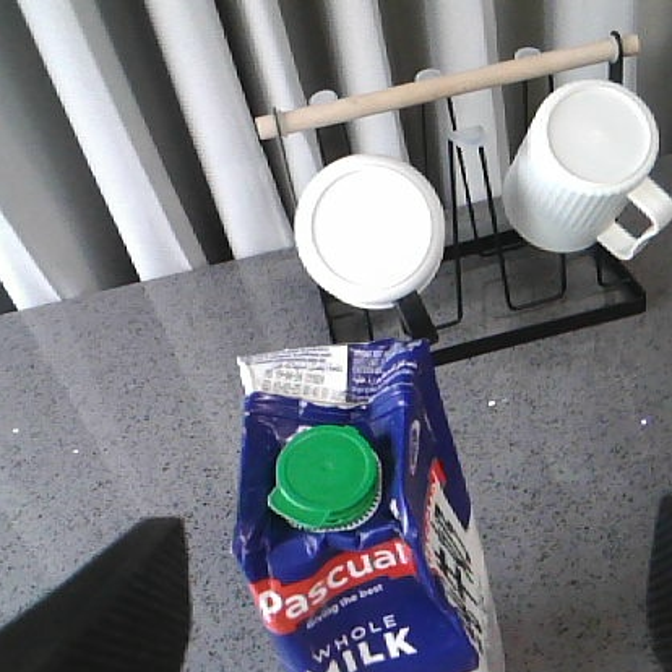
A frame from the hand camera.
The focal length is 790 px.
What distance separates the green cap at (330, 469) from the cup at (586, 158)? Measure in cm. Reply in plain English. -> From the green cap at (330, 469) to the cup at (586, 158) it is 30.0 centimeters.
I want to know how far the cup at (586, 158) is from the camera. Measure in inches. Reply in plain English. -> The distance between the lens and the cup at (586, 158) is 18.6 inches.
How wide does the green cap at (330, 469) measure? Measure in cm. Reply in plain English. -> The green cap at (330, 469) has a width of 3.1 centimeters.
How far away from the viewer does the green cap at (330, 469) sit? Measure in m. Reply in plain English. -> Seen from the camera, the green cap at (330, 469) lies at a depth of 0.243 meters.
